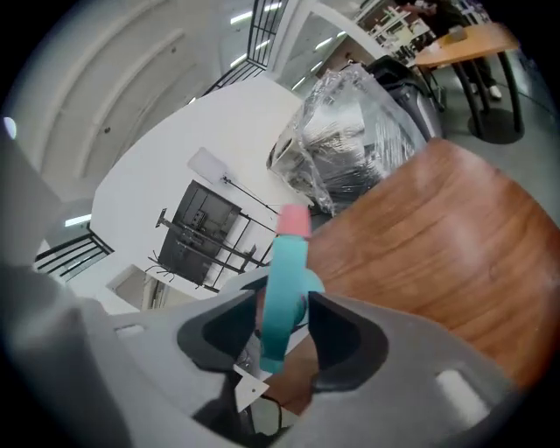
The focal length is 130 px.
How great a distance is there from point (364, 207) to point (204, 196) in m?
1.503

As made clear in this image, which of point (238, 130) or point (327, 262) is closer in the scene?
point (327, 262)

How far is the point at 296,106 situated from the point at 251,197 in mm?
1609

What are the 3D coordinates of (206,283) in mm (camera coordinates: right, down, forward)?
(-999, 786, 1537)

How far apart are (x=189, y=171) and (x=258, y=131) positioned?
101.5cm

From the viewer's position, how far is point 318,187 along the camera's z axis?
1.722 feet

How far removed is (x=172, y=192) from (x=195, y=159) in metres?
0.579

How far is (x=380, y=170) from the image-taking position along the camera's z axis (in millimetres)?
430

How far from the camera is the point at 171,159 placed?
130.0 centimetres

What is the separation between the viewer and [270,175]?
163.1cm

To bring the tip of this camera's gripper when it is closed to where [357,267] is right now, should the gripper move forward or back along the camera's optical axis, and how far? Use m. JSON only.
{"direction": "forward", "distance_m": 0.183}

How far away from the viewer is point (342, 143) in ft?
1.315

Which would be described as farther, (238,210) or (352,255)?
(238,210)

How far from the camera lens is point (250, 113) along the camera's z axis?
58.23 inches

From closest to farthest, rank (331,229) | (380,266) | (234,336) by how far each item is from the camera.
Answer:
(234,336), (380,266), (331,229)

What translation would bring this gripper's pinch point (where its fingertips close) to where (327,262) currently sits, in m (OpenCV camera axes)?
(0.147, 0.063, 0.274)

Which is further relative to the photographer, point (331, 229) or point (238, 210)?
point (238, 210)

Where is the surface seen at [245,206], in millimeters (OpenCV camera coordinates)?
(-437, -217, 1574)

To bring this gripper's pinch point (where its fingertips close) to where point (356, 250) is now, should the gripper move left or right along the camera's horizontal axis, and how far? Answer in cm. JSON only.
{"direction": "right", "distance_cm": 20.3}

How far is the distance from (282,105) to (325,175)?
1.873m

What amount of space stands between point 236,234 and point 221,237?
0.660 feet

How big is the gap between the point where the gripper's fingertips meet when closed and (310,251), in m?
0.390

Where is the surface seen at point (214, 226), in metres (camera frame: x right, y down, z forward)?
(-0.751, 0.026, 1.405)

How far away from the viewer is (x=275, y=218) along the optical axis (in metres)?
1.720

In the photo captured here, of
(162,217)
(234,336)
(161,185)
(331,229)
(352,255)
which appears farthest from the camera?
(161,185)

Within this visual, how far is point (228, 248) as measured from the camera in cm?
138.8

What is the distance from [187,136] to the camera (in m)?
1.314
